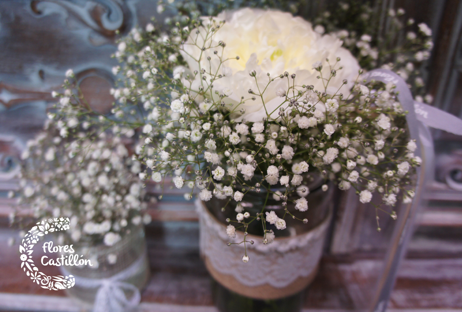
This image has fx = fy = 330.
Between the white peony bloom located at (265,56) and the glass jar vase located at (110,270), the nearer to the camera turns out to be the white peony bloom.
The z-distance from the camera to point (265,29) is 22.6 centimetres.
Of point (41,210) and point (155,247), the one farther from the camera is point (155,247).
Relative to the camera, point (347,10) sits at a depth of 28.3 centimetres.
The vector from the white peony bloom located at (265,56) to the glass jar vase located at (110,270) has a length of 23.0 centimetres.
